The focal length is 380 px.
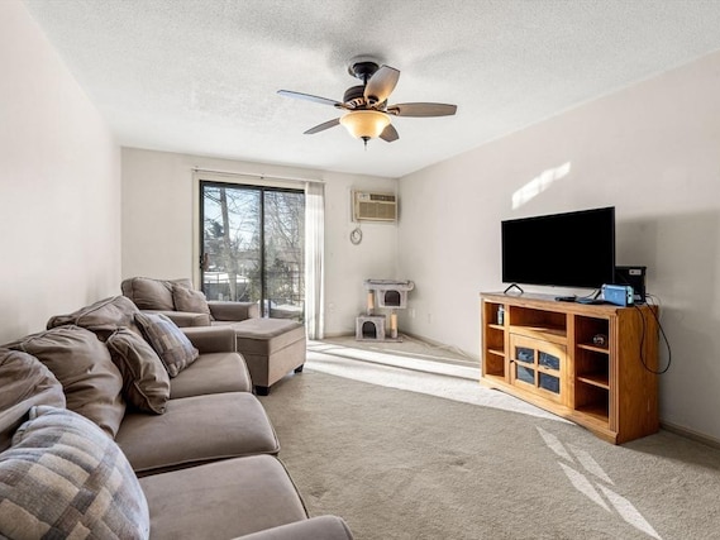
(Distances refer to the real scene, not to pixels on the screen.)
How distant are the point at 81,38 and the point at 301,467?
276 centimetres

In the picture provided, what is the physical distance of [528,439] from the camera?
8.02 feet

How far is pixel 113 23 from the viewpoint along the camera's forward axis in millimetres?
2111

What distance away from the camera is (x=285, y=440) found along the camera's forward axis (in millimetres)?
2408

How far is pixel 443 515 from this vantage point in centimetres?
172

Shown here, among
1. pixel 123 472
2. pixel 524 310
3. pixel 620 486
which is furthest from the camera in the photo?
pixel 524 310

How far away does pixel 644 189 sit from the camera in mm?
2710

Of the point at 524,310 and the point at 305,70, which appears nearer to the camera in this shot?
the point at 305,70

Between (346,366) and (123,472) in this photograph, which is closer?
(123,472)

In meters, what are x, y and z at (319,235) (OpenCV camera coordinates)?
(-0.57, -0.48, 5.41)

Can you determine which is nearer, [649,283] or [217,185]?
[649,283]

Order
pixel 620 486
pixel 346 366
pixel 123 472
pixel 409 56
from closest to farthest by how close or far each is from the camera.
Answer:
1. pixel 123 472
2. pixel 620 486
3. pixel 409 56
4. pixel 346 366

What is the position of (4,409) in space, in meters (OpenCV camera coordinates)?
(-0.94, 0.37, 1.01)

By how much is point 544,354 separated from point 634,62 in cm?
207

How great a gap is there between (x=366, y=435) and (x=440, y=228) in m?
3.07

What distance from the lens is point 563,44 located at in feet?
7.43

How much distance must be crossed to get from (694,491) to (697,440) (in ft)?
2.31

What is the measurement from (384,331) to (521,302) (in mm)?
2560

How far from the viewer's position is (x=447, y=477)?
2.01m

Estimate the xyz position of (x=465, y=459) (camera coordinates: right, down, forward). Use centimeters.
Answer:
(60, 109, 219)

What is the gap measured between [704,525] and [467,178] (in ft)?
11.6

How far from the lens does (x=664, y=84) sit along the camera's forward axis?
2583 millimetres

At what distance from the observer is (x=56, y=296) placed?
2.40 meters
